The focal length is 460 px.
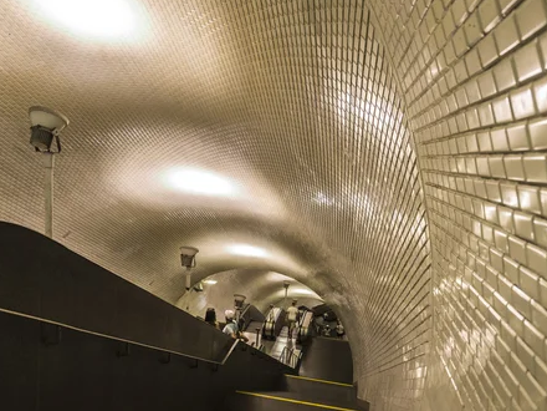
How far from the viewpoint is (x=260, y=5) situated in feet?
11.3

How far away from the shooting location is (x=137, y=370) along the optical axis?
12.5ft

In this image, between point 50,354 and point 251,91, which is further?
point 251,91

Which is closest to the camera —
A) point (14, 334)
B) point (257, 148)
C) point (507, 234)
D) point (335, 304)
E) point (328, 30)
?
point (507, 234)

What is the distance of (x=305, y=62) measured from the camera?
359 cm

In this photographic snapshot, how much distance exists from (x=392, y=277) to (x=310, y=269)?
6917mm

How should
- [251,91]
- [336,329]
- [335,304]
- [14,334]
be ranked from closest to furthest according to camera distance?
1. [14,334]
2. [251,91]
3. [335,304]
4. [336,329]

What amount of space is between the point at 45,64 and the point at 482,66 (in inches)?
176

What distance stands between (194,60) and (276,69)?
0.86 metres

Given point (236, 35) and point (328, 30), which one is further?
point (236, 35)

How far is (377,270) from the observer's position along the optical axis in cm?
443

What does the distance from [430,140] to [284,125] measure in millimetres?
2809

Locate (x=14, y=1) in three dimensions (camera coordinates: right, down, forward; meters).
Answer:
(-2.15, -1.69, 3.78)

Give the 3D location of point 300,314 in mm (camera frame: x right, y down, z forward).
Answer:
(1141, 4691, 19741)

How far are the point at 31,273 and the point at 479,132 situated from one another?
89.8 inches

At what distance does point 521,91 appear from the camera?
3.48 ft

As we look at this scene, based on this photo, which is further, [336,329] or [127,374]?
[336,329]

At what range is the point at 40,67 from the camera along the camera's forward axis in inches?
182

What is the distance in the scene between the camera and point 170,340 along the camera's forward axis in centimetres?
447

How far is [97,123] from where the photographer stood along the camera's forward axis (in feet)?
18.3

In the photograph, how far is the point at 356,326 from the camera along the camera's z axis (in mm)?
9015

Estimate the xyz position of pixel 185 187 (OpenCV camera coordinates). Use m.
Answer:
(-1.47, -0.30, 7.66)

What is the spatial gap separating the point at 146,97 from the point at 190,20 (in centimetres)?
147
